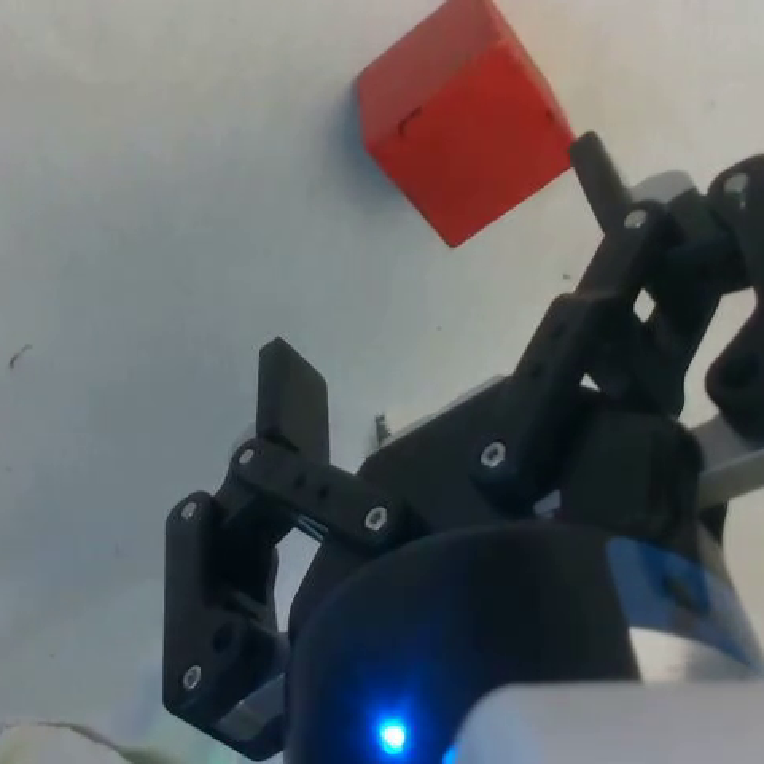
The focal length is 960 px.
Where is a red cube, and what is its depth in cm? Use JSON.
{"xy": [465, 121], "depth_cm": 28.7}
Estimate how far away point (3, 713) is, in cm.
58.4
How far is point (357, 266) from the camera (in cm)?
37.9
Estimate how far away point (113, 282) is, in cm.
38.2
